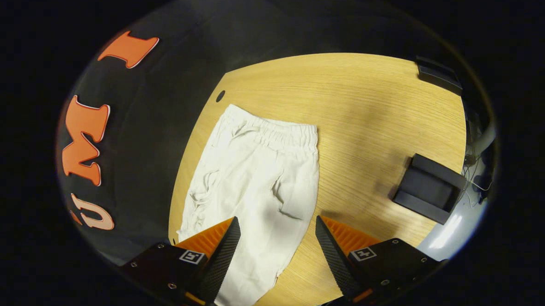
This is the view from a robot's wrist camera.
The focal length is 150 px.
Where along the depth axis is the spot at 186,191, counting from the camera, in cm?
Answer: approximately 44.9 cm
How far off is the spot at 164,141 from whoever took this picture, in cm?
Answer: approximately 48.8 cm
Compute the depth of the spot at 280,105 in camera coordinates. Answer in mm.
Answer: approximately 261 mm
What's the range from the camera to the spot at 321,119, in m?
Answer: approximately 0.196 m
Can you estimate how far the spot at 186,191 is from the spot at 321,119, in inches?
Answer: approximately 19.7 in
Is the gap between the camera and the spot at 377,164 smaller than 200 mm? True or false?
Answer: true
